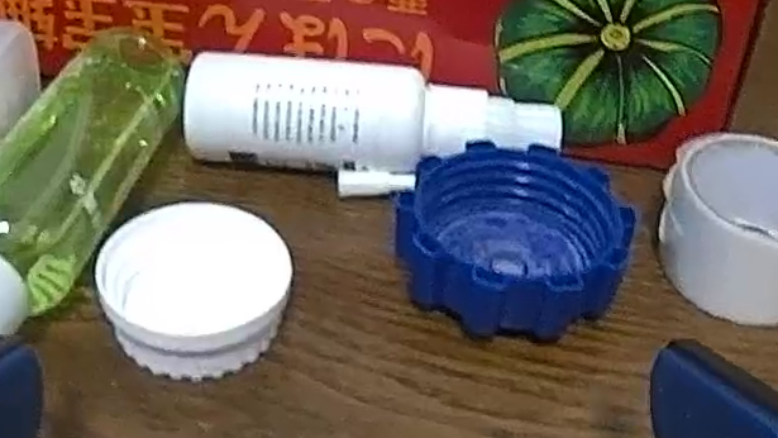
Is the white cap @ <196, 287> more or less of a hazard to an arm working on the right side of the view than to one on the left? less
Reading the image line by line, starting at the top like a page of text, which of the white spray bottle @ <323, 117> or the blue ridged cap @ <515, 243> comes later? the blue ridged cap
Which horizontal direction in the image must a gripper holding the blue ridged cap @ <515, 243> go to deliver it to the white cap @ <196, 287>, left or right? left
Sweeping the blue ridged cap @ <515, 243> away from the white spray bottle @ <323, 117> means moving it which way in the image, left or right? right
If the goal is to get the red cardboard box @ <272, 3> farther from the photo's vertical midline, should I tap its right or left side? right
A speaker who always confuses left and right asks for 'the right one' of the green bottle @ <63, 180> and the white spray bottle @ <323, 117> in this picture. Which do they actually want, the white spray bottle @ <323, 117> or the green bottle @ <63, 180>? the green bottle
